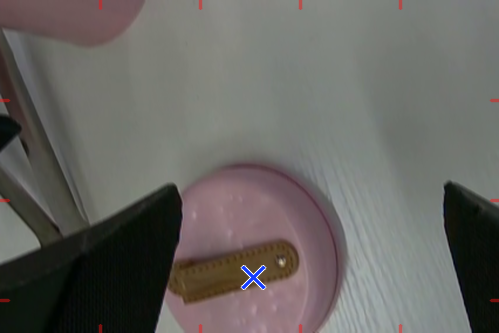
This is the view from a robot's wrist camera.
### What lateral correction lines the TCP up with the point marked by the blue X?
Maybe 3cm left.

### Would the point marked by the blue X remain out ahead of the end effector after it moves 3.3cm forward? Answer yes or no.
No

